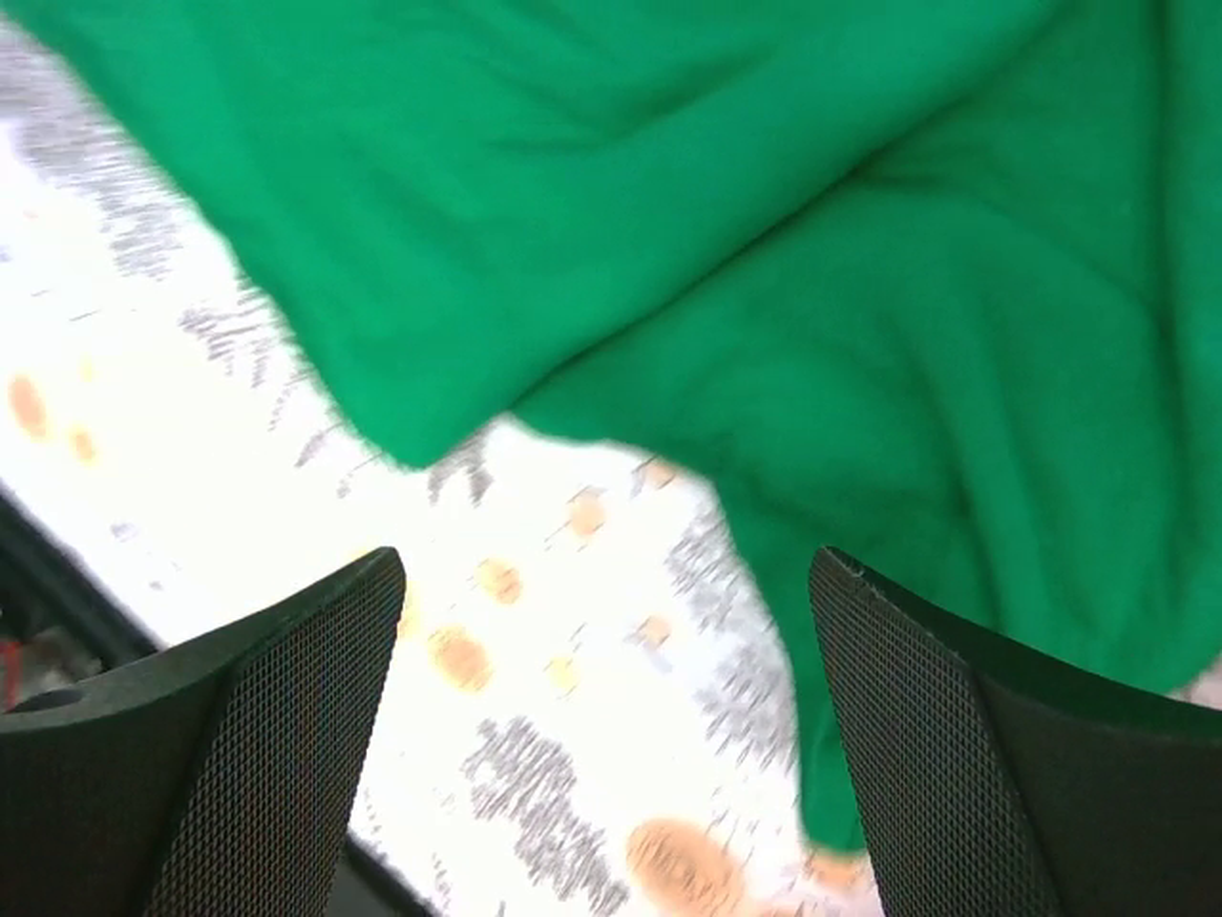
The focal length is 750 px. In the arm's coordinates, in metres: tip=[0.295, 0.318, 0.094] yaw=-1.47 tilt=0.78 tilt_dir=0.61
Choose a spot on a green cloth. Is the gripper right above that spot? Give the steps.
Green cloth: pixel (871, 258)
Spot straight below the gripper: (713, 488)
Gap right in the image: about 0.040 m
Gap up in the image: about 0.060 m
Image right, in the arm's axes = (cos(yaw), sin(yaw)) = (cos(-1.47), sin(-1.47)) = (0.101, -0.995)
Image up, in the arm's axes = (-sin(yaw), cos(yaw)) = (0.995, 0.101)
Move = gap right * image right + gap up * image up = 0.040 * (0.101, -0.995) + 0.060 * (0.995, 0.101) = (0.064, -0.034) m
Goal = tip + move = (0.295, 0.318) + (0.064, -0.034) = (0.359, 0.284) m
Length of the move = sqrt(0.064^2 + (-0.034)^2) = 0.072 m
Lined up (within 0.02 m)? 0.072 >= 0.02, so no
